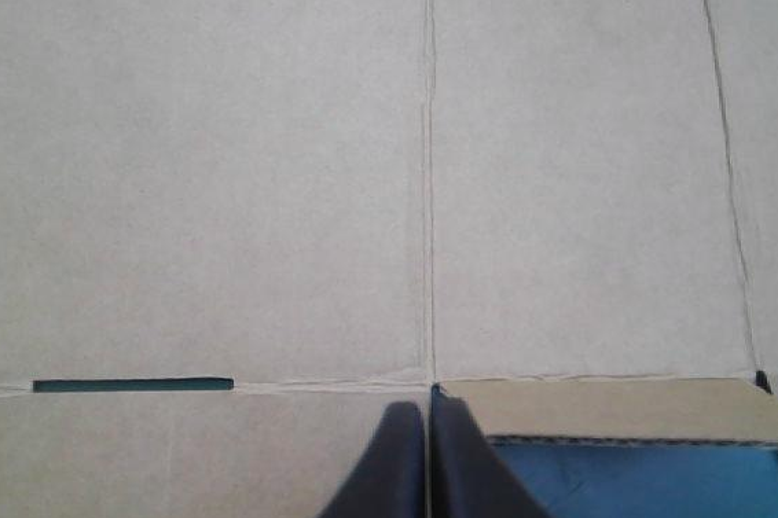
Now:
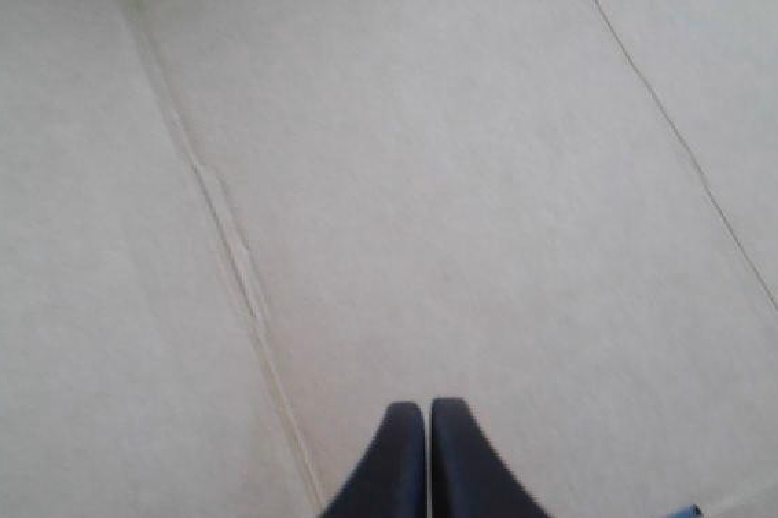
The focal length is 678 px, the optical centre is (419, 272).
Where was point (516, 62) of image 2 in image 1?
out of view
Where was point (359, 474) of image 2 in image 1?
on the gripper
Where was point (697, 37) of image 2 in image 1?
out of view
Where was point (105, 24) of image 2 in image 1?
out of view
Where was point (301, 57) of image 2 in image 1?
out of view
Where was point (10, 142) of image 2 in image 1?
out of view
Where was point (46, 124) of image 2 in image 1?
out of view
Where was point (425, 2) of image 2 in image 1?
out of view
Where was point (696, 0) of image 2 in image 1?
out of view
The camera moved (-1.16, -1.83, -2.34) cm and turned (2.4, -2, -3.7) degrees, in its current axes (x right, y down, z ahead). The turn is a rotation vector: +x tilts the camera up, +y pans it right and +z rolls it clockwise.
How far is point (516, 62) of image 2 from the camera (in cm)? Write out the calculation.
In image 1: out of view, so can't triangulate
Depth by eye ~ 29.2 cm
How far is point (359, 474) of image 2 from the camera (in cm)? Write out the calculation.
In image 1: it moves with the camera, so can't triangulate
Depth by eye ~ 9.1 cm
